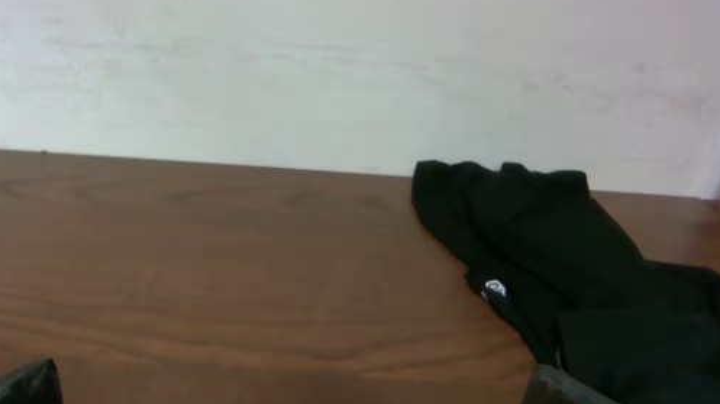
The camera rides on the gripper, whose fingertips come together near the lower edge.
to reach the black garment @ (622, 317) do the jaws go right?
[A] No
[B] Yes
B
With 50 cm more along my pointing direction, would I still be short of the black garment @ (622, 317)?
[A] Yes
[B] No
B
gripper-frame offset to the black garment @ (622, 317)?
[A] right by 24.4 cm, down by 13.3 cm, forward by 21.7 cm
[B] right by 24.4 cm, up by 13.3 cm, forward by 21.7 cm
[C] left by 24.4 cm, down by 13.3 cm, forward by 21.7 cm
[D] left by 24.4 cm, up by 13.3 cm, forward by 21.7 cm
A
